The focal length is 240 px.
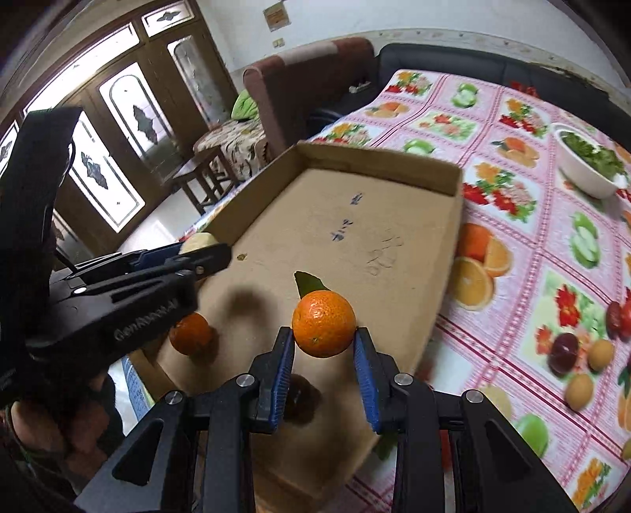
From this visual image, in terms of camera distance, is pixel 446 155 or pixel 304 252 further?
pixel 446 155

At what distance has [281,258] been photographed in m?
0.217

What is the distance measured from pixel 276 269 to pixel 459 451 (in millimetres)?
189

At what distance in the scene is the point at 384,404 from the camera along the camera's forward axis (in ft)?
0.227

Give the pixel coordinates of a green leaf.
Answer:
[308,285]

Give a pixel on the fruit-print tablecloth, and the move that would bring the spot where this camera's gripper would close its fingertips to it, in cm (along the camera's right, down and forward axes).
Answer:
(512,237), offset (17.7, -6.9, 4.6)

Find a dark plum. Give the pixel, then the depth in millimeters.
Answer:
(302,397), 143 millimeters

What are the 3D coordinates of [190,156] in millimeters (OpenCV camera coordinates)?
(-1660, -1453, 2482)

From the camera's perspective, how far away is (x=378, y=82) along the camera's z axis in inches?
46.45

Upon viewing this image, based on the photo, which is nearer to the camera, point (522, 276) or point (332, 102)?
point (522, 276)

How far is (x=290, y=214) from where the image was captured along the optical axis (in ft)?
0.820

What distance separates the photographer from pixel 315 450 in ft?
0.398

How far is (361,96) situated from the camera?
3.774 feet

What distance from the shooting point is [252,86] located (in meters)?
0.971

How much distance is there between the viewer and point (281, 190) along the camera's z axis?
0.280 meters

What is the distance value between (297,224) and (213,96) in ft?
10.732

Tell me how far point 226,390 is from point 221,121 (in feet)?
11.355

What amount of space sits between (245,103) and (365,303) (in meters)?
2.545

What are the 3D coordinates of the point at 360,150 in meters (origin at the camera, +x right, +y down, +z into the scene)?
(0.042, -0.134, 0.242)

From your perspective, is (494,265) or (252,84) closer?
(494,265)
